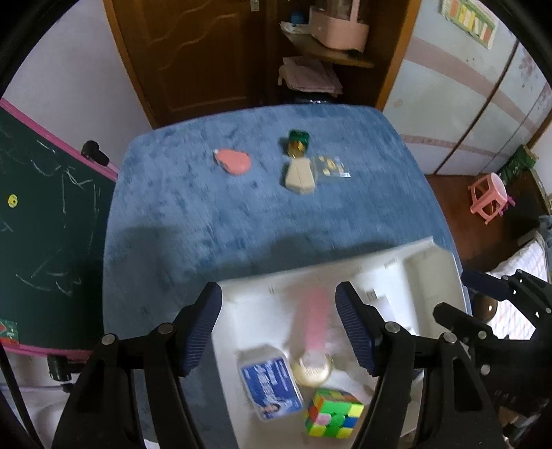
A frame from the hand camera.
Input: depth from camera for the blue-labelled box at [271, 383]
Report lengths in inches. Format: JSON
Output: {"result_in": 7.9}
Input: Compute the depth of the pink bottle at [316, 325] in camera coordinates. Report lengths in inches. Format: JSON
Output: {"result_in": 10.1}
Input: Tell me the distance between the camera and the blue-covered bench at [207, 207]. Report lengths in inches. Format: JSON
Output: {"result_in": 12.9}
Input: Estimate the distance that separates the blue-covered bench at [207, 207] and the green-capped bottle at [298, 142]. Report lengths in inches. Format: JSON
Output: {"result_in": 7.6}
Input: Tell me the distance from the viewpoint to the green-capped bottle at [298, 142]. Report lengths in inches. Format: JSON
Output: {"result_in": 13.8}
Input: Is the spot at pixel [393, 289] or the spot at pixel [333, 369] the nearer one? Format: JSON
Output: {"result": "spot at pixel [333, 369]"}
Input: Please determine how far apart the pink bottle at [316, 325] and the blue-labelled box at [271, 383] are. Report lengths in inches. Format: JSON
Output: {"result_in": 3.8}
